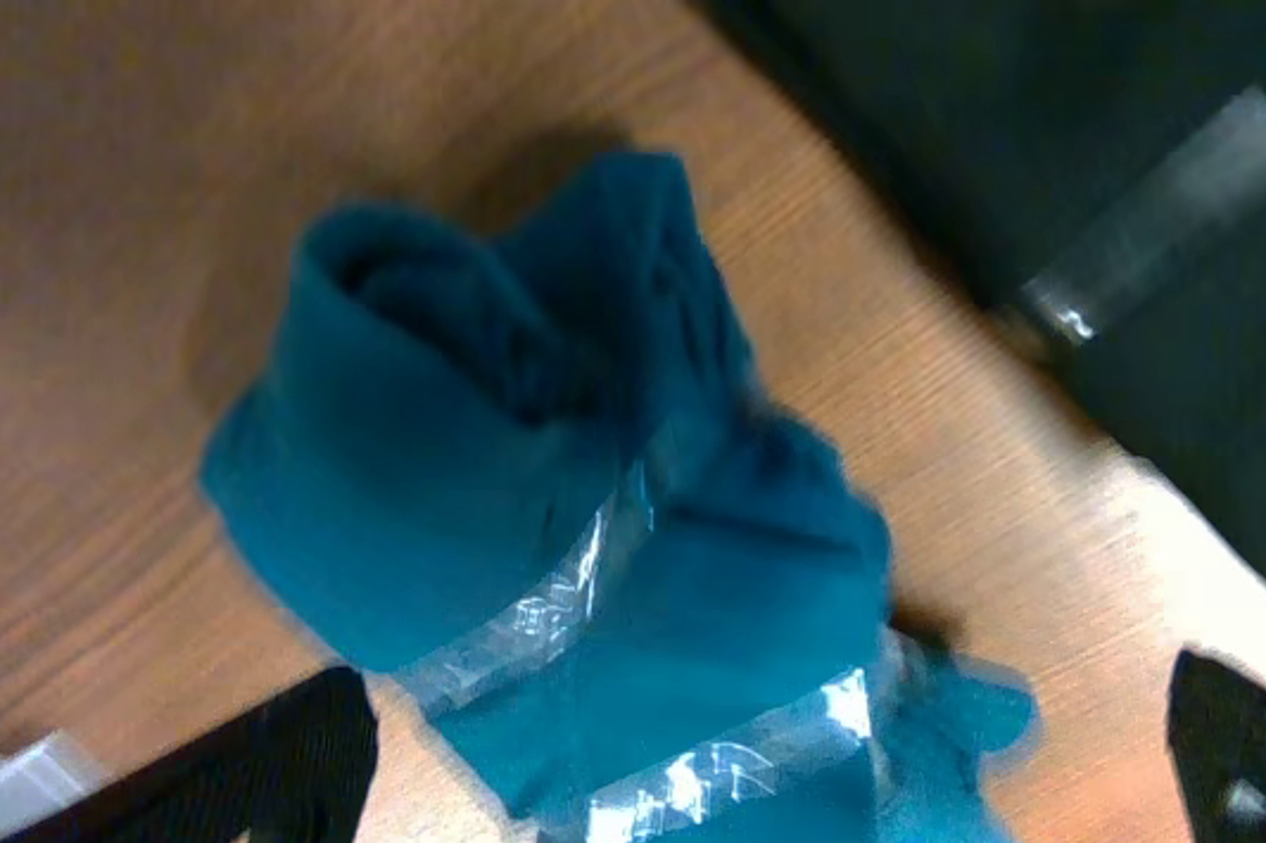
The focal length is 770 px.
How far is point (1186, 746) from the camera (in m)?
0.089
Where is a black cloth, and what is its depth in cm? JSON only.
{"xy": [1008, 108], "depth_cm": 14.2}
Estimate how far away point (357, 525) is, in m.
0.140
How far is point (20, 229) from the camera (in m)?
0.217
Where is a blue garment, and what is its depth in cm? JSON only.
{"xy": [485, 369], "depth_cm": 13.5}
